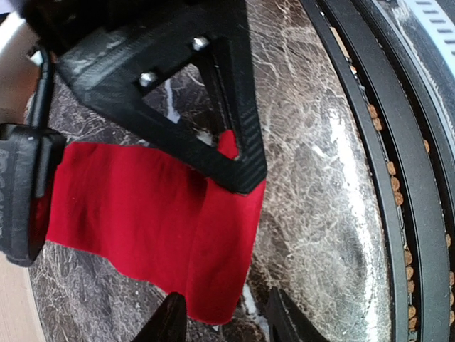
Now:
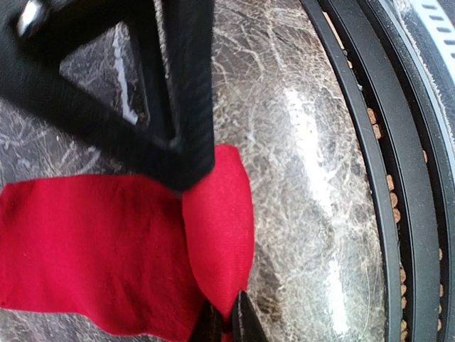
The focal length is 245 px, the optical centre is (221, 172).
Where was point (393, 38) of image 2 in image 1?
[393, 43]
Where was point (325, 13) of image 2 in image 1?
[332, 28]
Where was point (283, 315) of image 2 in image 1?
[291, 283]
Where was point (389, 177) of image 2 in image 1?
[390, 163]
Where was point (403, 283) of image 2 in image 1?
[410, 265]
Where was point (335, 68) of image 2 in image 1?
[339, 72]
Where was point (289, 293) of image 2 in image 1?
[297, 261]
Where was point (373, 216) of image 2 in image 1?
[374, 195]
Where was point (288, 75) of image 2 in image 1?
[298, 81]
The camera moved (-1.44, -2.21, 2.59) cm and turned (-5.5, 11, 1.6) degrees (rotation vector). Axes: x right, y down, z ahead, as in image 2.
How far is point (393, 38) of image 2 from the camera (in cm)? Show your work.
In image 1: (393, 43)
Lens distortion: too large to triangulate
Depth ≈ 10.9 cm
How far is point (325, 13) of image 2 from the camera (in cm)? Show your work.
In image 1: (332, 28)
Lens distortion: too large to triangulate
Depth ≈ 11.8 cm
